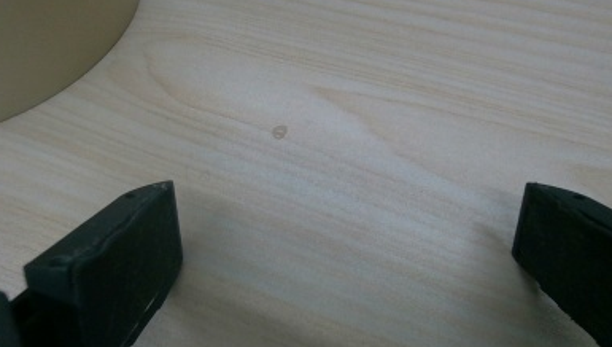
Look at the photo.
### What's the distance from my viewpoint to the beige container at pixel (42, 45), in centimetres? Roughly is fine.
Close to 11 cm.

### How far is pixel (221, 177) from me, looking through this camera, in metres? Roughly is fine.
That's 0.11 m.

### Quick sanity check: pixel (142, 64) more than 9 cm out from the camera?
Yes

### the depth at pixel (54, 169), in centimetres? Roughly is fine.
Roughly 11 cm from the viewpoint.

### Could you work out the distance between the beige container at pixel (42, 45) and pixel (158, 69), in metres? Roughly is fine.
It comes to 0.03 m.

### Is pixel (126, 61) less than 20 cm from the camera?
Yes

